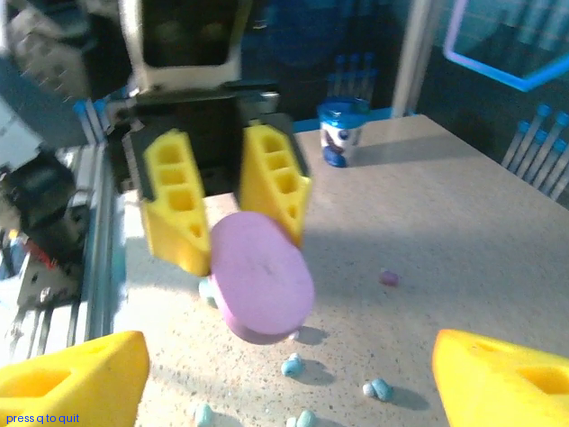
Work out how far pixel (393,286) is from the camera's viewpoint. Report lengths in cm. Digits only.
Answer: 46
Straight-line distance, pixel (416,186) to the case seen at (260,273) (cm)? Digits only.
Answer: 55
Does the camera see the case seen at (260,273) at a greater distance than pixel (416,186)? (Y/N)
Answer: N
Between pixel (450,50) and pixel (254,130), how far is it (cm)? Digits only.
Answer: 77
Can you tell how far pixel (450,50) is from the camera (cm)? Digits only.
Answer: 77
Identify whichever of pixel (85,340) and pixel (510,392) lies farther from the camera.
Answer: pixel (85,340)
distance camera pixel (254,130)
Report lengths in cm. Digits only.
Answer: 18
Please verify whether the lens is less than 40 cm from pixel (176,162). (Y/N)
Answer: Y
